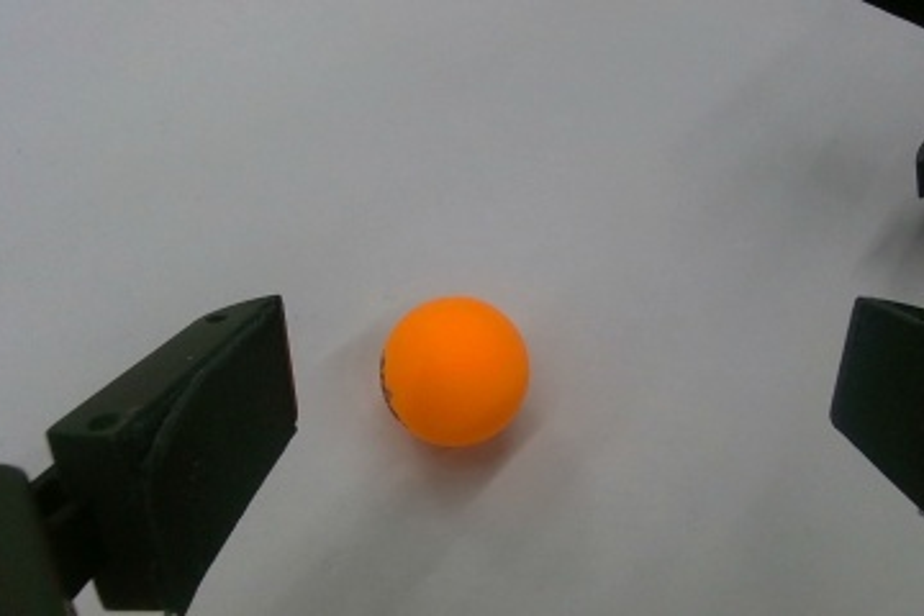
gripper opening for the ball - 3.9cm
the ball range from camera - 13.9cm
